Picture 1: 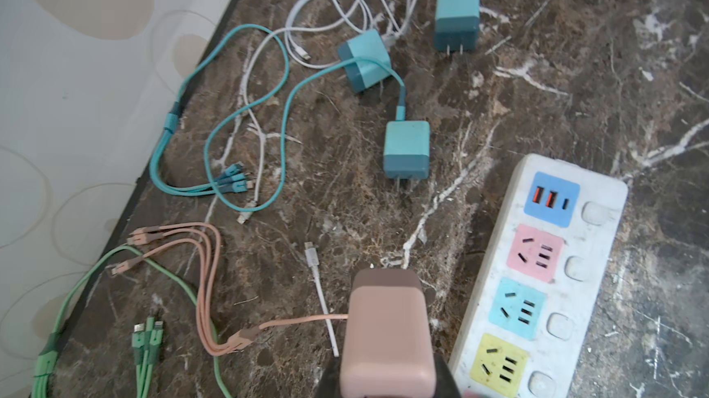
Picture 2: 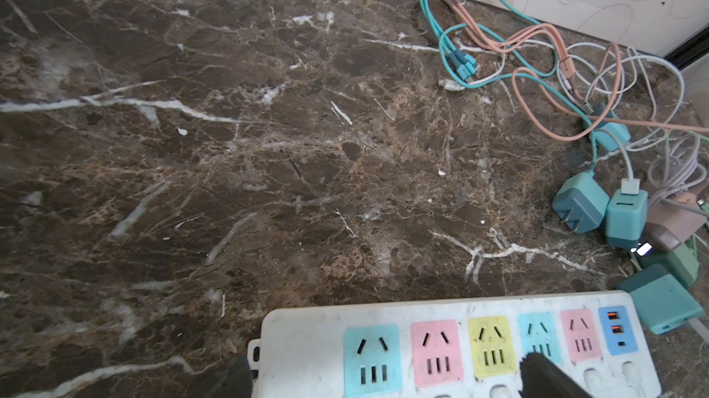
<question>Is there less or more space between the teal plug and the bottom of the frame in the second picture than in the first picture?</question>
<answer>less</answer>
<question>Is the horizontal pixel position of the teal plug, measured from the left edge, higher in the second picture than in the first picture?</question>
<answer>yes</answer>
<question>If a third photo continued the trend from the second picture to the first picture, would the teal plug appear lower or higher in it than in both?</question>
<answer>higher</answer>
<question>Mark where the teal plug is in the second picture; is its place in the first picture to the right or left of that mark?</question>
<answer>left</answer>
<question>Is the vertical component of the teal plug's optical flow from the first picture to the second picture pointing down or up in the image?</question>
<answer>down</answer>
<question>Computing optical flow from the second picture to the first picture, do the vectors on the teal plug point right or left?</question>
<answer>left</answer>
